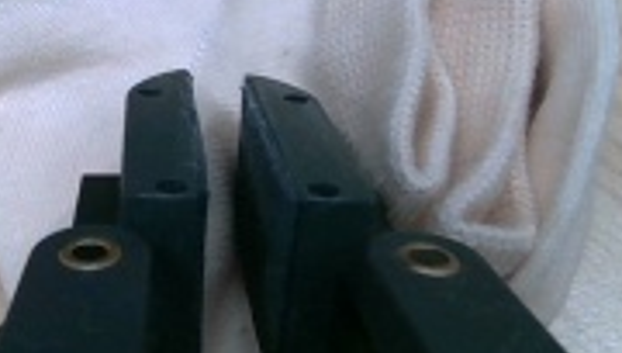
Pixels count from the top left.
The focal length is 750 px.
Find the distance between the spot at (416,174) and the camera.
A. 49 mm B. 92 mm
B
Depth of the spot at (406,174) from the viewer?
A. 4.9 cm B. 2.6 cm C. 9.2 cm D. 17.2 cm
C
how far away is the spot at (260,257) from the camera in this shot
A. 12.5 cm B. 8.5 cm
B
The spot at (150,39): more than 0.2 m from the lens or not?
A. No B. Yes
A
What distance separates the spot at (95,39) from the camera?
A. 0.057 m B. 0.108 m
B
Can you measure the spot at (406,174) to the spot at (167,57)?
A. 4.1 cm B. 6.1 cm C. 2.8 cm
A
